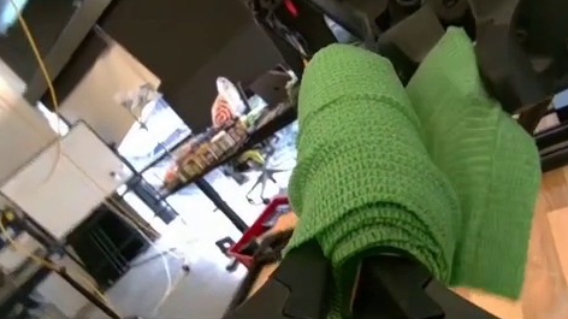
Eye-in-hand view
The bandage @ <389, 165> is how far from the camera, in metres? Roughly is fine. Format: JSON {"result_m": 0.1}
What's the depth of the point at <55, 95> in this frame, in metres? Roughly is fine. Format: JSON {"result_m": 4.4}
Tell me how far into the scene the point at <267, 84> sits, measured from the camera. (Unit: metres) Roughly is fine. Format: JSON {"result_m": 2.4}
